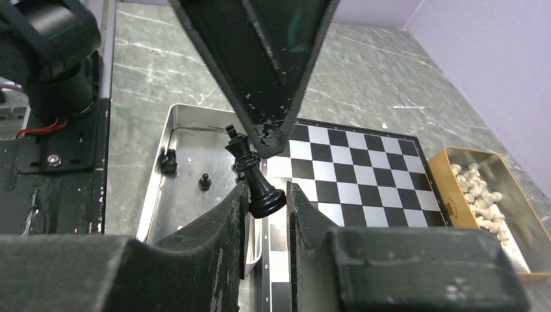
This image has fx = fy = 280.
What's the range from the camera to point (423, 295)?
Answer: 0.03 meters
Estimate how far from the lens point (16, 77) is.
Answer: 0.26 meters
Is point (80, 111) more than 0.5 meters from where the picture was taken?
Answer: No
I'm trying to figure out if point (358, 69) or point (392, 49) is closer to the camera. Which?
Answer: Point (358, 69)
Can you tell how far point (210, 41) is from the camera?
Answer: 0.11 meters
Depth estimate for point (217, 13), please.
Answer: 0.11 meters
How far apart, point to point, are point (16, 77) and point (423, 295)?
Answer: 0.36 meters
